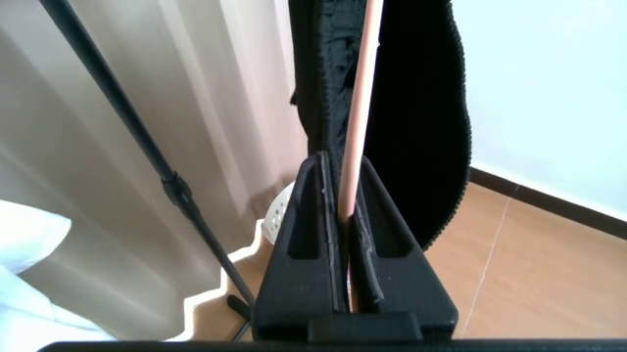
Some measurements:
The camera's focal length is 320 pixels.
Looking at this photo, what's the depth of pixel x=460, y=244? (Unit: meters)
~1.232m.

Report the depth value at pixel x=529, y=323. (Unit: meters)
~0.998m.

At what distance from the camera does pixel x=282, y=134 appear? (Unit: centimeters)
~119.7cm.

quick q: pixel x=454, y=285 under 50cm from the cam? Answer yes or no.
No.

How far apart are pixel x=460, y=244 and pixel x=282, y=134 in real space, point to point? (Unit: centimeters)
~81.9cm.

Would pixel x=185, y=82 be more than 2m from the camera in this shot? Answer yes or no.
No.

